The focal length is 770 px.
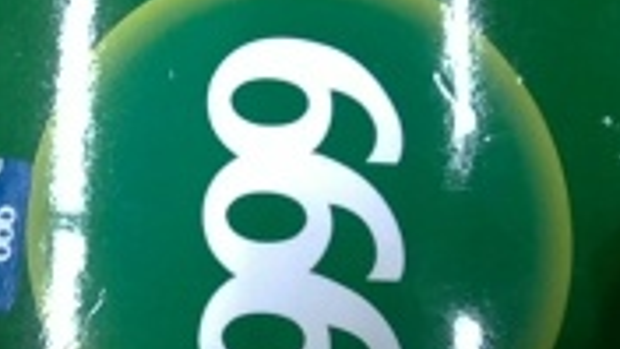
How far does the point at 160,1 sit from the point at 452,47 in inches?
1.20

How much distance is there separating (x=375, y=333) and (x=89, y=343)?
0.092ft

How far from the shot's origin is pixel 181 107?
7.6 cm

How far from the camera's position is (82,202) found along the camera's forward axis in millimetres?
74

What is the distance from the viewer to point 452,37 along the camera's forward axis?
0.081 m

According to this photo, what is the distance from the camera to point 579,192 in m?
0.083

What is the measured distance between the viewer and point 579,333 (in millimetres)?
82

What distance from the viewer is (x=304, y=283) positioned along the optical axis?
0.077 meters

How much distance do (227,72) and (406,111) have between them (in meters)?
0.019

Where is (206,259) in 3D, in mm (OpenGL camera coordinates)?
(-10, -8, -75)

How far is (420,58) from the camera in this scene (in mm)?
80

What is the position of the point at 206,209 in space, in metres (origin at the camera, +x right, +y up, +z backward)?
(-0.010, -0.003, -0.076)

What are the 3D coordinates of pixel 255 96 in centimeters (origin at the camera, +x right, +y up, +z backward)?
(-0.6, 0.8, -7.7)

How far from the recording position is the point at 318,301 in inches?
3.02

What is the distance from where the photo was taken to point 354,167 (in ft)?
0.257

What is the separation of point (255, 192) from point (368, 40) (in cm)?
1.9
